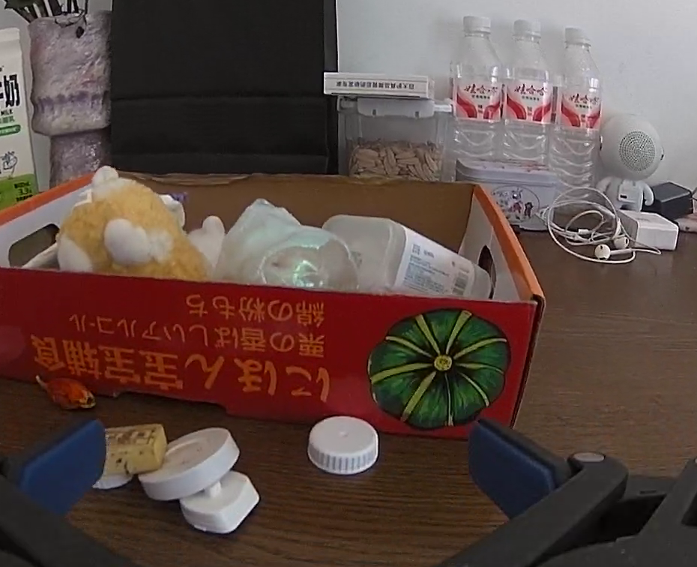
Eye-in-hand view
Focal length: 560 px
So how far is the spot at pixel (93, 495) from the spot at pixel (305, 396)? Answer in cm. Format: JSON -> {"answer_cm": 10.0}
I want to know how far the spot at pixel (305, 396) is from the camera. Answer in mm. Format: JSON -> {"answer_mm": 240}
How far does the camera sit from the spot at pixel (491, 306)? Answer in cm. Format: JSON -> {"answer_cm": 21.4}
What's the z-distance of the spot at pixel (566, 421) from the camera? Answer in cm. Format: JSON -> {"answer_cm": 25.7}
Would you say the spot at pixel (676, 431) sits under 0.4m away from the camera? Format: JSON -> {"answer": true}
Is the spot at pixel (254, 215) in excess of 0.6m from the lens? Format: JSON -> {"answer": false}
